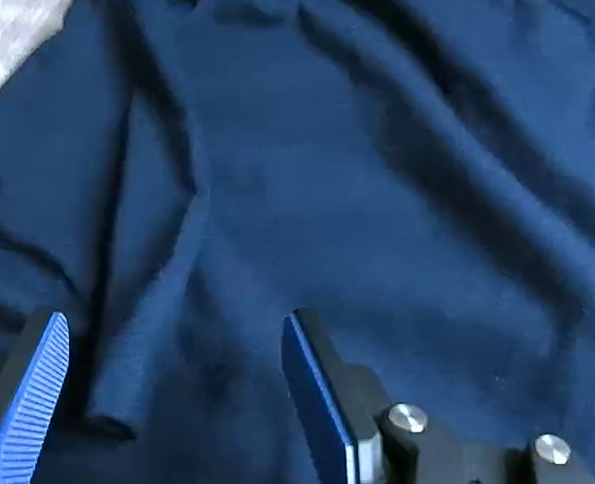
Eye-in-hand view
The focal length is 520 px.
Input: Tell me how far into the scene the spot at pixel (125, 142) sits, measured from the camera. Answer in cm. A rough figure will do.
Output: about 18cm
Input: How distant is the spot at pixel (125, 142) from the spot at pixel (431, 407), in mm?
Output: about 134mm
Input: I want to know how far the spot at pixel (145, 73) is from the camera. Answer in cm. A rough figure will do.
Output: about 18cm
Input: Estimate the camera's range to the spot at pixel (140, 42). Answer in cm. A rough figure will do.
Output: about 19cm
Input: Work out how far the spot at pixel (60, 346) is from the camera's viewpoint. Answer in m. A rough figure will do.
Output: about 0.10m
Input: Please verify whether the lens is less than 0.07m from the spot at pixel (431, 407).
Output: no
